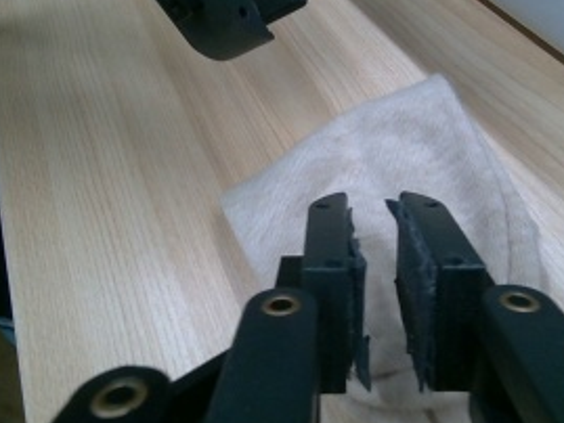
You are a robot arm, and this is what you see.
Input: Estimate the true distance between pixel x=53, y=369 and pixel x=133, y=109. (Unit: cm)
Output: ~10.9 centimetres
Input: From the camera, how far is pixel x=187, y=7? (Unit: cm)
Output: ~12.5 centimetres
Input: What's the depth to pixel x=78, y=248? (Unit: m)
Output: ~0.176 metres
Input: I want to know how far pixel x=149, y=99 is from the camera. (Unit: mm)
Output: ~209 millimetres
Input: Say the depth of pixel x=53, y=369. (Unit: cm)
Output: ~15.4 centimetres
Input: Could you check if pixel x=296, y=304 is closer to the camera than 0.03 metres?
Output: no
